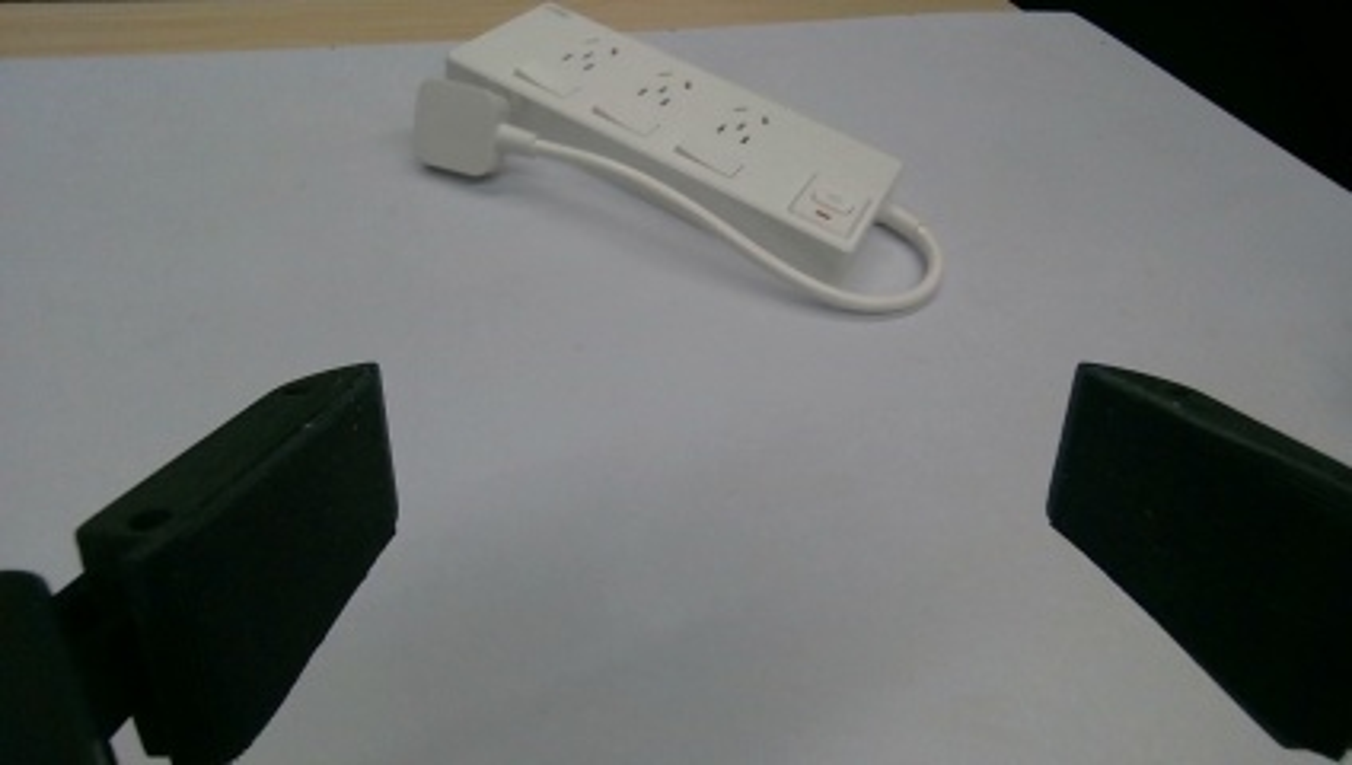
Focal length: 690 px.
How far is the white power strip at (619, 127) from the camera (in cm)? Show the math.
Physical size ≈ 24.3 cm
Opposite edges: (447, 68), (926, 234)
Size in the image = √((926 - 447)² + (234 - 68)²) = 507 px
Depth = focal length × physical size / size in the image = 690 × 24.3 / 507 = 33.1 cm
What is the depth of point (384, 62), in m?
0.356
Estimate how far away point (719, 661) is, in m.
0.199
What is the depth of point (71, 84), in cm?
30.1
